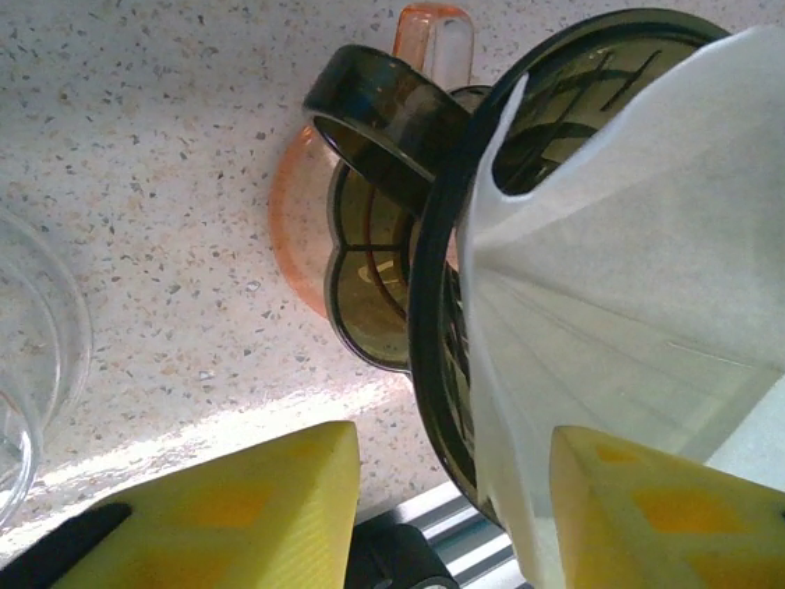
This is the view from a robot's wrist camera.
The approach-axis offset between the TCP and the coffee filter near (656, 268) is 48 mm.
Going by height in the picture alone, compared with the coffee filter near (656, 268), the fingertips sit lower.
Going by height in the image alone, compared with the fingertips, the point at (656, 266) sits higher.
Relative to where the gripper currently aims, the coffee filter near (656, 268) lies 48 mm right and 10 mm up.
